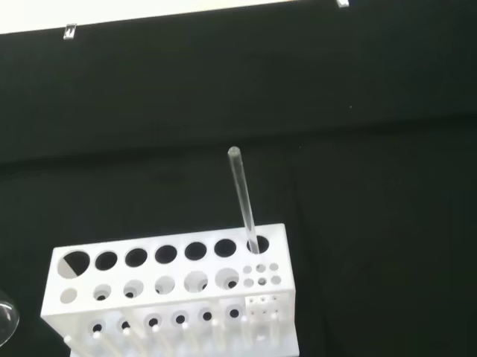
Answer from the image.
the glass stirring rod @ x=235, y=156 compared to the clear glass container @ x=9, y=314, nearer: the glass stirring rod
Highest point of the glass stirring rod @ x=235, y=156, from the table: 24.3 centimetres
